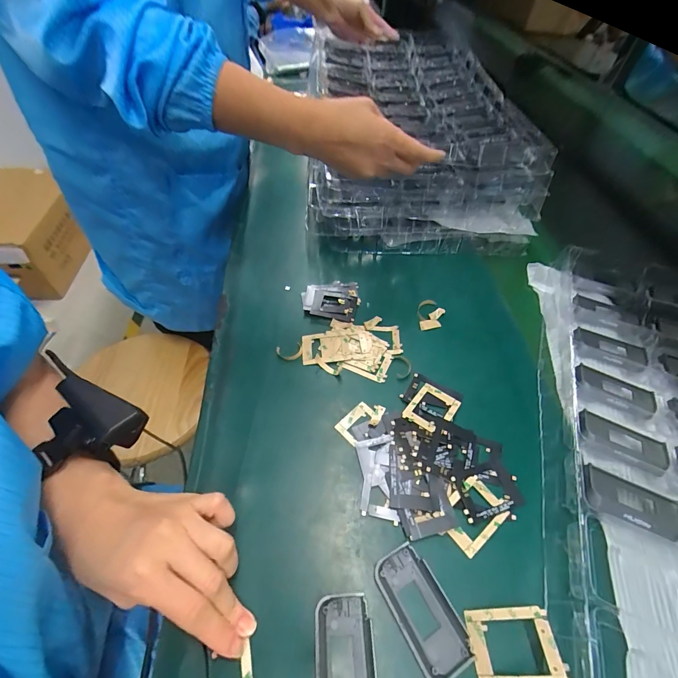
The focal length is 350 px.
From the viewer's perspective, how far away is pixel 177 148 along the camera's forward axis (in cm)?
43.7

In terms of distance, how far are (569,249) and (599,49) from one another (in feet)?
6.30

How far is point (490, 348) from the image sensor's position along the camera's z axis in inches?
15.53

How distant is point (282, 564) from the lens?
0.27 meters

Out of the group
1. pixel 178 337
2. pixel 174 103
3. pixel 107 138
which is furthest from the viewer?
pixel 178 337

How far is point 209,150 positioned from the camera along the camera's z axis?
466mm

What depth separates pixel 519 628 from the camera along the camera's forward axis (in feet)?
0.77

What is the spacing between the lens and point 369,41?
2.210 feet

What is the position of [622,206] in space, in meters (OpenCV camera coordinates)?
(0.627, -0.294, 0.771)

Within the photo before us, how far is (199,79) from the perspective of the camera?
30.1cm

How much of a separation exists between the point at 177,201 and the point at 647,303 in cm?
62.2

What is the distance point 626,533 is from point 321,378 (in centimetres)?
28.5

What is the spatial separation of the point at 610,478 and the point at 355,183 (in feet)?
1.35

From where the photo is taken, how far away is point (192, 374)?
27.64 inches

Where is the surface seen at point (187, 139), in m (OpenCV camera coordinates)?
(-0.188, -0.249, 0.434)

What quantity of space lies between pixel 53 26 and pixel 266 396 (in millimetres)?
343

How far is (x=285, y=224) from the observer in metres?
0.55

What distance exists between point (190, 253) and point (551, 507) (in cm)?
54.9

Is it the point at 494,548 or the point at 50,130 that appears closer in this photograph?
the point at 494,548

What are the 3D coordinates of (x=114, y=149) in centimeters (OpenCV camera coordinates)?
(-26.2, -22.1, 40.6)

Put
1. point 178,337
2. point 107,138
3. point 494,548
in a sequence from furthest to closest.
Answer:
1. point 178,337
2. point 107,138
3. point 494,548

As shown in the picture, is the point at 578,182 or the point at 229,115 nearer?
the point at 229,115

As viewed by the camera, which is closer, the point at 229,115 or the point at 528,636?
the point at 528,636
